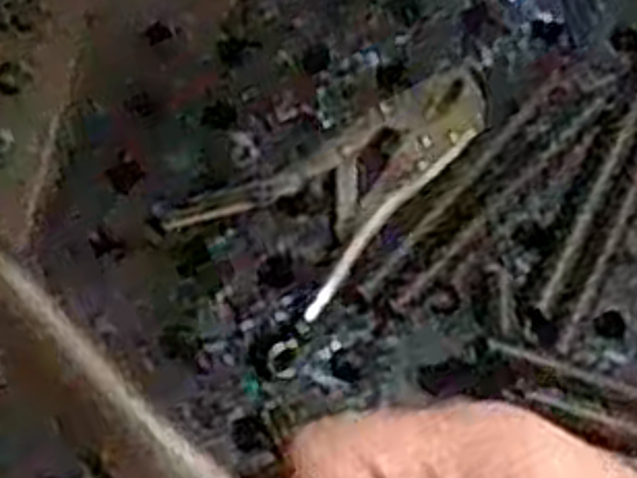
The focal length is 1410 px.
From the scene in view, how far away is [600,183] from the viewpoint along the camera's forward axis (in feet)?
2.883

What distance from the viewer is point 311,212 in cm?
85.8

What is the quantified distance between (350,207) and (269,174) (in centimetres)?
5.4

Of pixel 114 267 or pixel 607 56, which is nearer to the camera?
pixel 114 267

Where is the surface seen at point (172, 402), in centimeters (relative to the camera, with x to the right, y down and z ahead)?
(-8.2, 9.2, 78.6)

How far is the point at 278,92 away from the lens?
899 millimetres

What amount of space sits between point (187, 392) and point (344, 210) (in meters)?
0.154

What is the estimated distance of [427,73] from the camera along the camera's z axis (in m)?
0.908

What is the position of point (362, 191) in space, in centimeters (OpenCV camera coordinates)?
(2.7, -2.9, 86.6)

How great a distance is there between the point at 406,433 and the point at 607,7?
0.734 m

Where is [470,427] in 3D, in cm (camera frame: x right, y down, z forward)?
(2.7, 3.3, 24.8)

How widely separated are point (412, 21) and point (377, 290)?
0.195m

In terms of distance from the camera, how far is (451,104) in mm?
898

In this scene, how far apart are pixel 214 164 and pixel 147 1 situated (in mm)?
124

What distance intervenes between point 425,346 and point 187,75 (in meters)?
0.232

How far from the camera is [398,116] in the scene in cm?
89.3

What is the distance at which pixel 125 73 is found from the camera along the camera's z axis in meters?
0.881

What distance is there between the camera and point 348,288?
835 millimetres

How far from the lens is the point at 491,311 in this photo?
0.835 m
